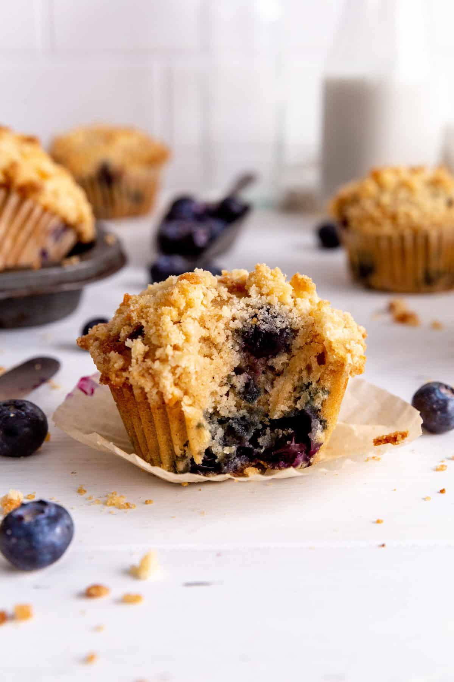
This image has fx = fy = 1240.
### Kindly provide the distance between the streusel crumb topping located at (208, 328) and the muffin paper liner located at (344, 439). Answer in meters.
about 0.054 m

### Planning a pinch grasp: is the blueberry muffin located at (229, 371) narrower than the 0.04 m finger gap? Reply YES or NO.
NO

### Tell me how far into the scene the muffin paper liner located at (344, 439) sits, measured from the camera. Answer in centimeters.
about 36.5 cm

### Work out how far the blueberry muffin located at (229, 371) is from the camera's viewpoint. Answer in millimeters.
about 348 mm

